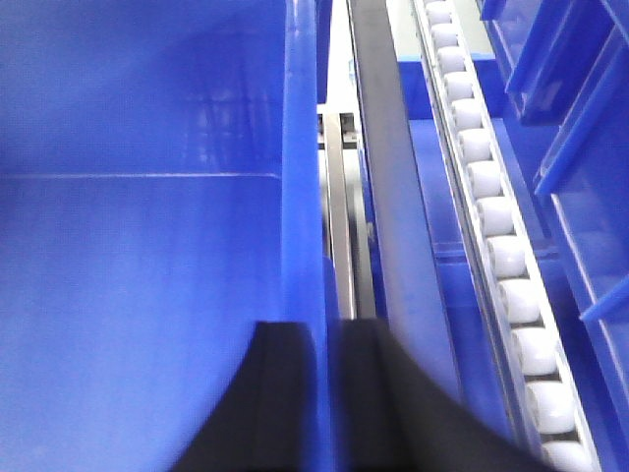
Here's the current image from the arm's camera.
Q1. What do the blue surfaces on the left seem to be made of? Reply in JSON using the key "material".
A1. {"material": "plastic"}

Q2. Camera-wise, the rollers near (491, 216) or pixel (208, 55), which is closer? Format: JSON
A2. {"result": "pixel (208, 55)"}

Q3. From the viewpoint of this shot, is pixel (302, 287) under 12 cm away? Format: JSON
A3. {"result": false}

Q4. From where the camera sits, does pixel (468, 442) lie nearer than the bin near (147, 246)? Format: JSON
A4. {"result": true}

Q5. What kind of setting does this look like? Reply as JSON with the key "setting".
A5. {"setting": "storage rack or shelving, such as in a warehouse"}

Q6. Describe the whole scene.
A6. The photo is a close view of smooth blue container-like surfaces on the left and ribbed blue ones on the right. Between them run metal rails and a long row of small white rollers. A dark, blurry shape covers part of the bottom of the view.

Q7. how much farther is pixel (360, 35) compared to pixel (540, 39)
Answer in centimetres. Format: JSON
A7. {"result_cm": 8.2}

